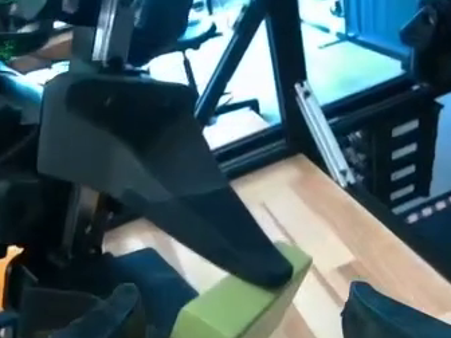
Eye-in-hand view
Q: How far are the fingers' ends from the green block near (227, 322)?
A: 1.3 centimeters.
